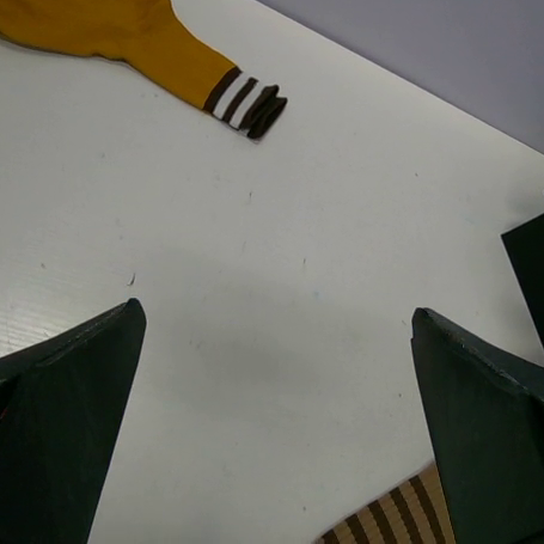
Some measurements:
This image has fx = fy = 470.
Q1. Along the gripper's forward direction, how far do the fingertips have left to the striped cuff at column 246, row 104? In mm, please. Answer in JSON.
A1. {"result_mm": 366}

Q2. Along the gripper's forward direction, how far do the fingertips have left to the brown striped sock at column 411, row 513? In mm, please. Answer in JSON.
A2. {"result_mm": 11}

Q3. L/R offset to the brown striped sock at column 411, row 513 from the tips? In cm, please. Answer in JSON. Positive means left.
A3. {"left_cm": -11.3}

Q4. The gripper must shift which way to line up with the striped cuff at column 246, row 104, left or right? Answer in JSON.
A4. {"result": "left"}

